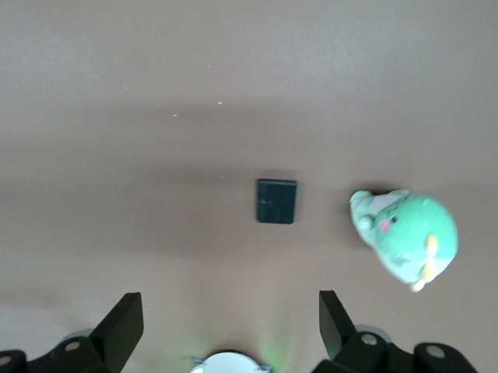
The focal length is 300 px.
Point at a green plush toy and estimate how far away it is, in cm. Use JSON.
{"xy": [407, 227], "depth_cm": 38.7}
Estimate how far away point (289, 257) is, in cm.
60.4
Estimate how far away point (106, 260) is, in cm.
65.0
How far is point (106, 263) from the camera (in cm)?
65.2
